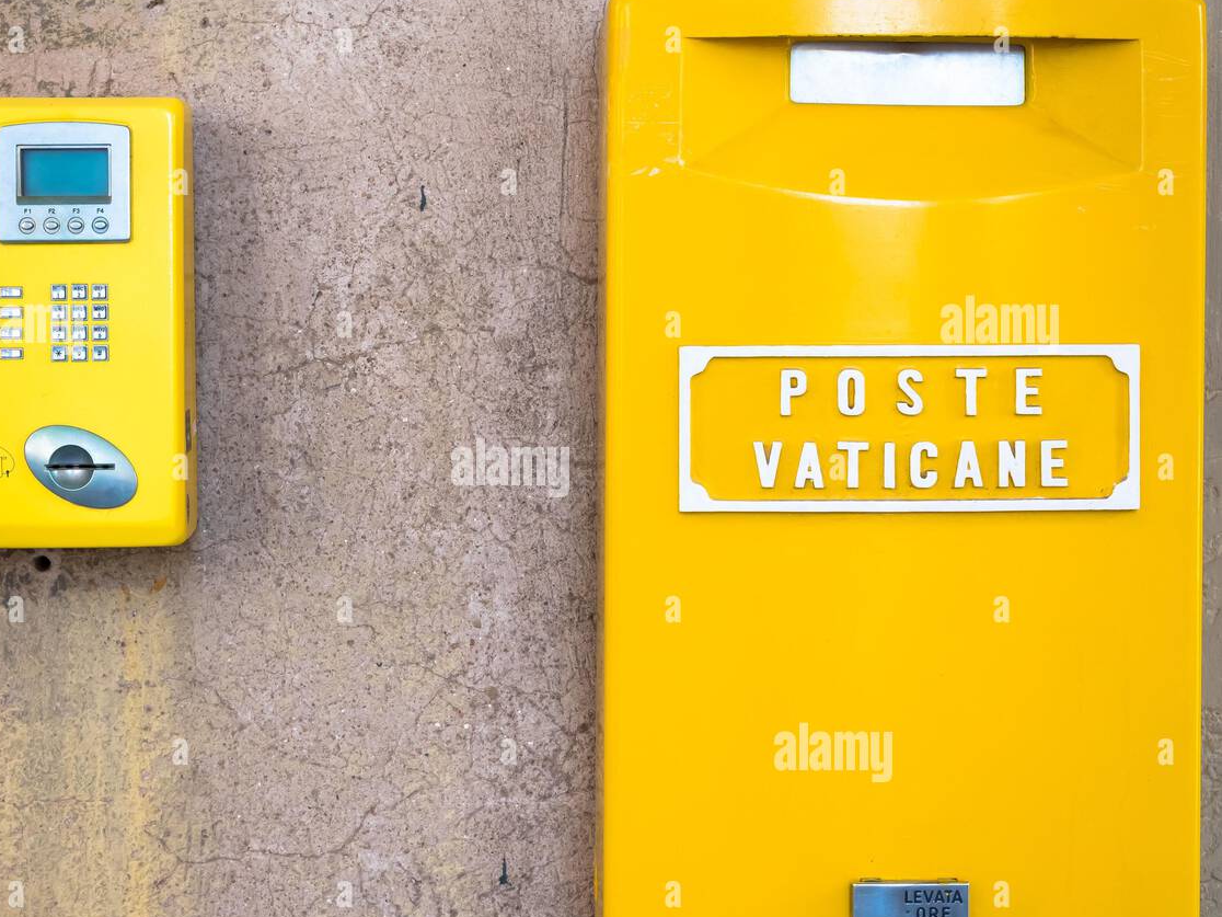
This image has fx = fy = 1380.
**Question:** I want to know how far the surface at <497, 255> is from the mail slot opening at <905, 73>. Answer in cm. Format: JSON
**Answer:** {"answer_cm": 40.6}

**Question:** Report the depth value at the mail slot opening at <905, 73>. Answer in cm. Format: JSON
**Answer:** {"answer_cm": 113.0}

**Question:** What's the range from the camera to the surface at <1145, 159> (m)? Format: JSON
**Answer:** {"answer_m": 1.126}

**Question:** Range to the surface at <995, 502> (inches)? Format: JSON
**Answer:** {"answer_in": 44.7}

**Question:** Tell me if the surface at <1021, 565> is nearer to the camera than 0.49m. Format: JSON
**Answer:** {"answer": false}

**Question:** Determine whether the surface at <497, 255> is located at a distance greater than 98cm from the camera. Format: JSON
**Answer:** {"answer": true}

